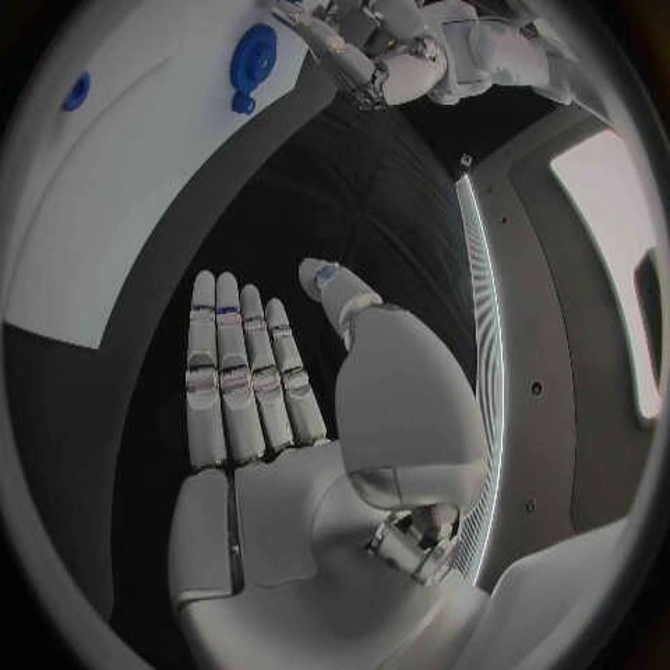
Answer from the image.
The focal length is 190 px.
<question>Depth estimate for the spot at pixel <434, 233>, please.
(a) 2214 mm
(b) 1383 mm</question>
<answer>b</answer>
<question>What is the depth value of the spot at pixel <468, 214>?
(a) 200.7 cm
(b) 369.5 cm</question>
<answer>a</answer>
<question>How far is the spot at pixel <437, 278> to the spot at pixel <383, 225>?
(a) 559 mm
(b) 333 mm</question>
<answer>a</answer>
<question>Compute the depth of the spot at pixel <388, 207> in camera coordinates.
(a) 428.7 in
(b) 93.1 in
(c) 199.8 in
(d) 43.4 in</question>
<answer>d</answer>
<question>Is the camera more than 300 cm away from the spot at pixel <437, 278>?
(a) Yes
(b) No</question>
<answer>b</answer>
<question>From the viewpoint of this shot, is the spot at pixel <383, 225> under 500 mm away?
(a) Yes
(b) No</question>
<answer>b</answer>
